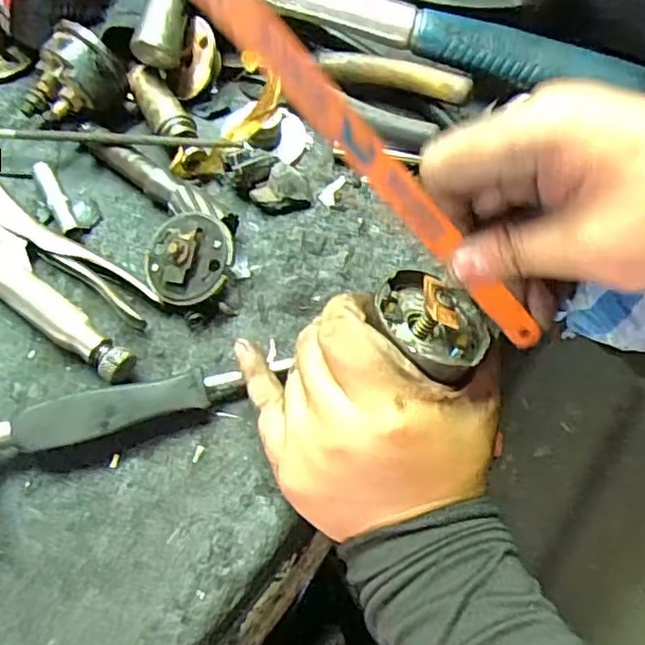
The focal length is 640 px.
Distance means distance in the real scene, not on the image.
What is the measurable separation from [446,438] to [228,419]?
10.9cm

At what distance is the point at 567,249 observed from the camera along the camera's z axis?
0.689ft

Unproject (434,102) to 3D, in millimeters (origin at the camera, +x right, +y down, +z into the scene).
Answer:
(67, -131, 382)

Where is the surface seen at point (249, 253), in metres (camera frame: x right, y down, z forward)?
(-0.040, -0.038, 0.348)

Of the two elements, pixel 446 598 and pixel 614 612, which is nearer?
pixel 446 598

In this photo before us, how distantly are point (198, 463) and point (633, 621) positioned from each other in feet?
3.339

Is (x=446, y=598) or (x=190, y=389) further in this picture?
(x=190, y=389)

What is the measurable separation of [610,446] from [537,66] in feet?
2.993

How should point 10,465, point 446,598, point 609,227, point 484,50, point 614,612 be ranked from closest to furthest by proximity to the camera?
point 609,227 → point 446,598 → point 10,465 → point 484,50 → point 614,612

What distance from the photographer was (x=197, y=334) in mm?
328

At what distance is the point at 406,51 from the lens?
1.270ft

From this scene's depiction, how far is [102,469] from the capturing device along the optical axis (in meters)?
0.292

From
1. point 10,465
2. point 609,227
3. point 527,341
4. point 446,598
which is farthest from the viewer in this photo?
point 10,465

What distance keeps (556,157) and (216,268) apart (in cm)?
17.6

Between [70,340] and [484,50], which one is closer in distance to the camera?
[70,340]

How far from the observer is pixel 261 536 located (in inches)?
10.90

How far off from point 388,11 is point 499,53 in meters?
0.070

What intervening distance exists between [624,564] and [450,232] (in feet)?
3.472

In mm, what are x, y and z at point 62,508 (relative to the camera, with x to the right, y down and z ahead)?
(-115, 82, 284)

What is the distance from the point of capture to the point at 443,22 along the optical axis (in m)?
0.380

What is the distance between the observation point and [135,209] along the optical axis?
361 millimetres

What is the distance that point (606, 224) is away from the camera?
19.6cm

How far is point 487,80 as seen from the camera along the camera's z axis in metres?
0.388
